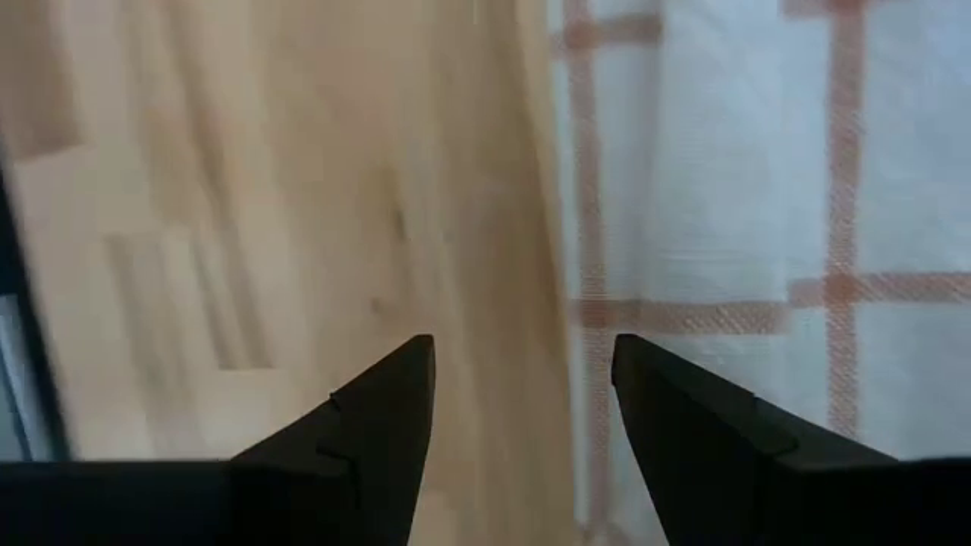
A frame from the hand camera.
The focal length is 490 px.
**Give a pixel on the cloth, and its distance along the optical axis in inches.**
(713, 228), 5 in

